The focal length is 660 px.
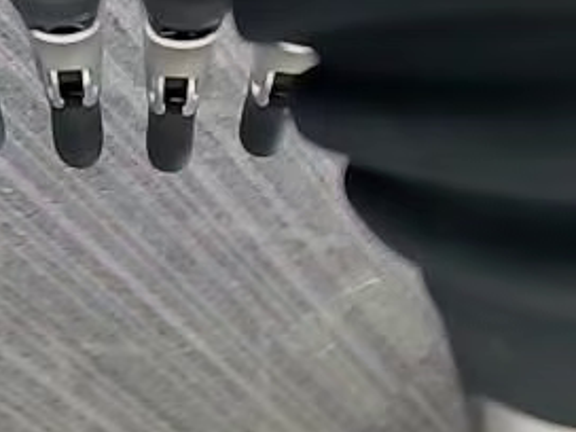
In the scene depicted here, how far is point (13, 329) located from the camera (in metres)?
0.70

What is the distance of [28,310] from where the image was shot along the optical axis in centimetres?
70.4

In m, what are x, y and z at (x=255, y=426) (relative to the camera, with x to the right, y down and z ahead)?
(-0.049, 0.299, 0.950)

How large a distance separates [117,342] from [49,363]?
0.269 feet

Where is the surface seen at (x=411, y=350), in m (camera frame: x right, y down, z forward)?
(0.188, 0.209, 1.075)

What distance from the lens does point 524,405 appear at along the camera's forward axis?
10.3cm

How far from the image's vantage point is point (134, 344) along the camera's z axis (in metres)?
0.79

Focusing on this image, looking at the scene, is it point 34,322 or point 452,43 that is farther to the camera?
point 34,322

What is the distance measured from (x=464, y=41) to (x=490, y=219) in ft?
0.08

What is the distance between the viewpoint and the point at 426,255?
8.6 centimetres

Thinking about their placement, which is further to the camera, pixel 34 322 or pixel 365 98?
pixel 34 322

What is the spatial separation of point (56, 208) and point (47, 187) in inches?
1.06

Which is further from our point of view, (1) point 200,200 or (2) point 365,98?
(1) point 200,200

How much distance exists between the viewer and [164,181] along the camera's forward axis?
28.85 inches

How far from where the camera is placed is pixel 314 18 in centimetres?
7.1

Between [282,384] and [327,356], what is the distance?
78 mm

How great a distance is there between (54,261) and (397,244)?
2.183 feet

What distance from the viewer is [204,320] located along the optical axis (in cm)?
83.4

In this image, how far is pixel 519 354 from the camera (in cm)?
9.8

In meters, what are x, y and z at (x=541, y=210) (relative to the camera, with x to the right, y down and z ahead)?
(0.036, -0.001, 0.101)
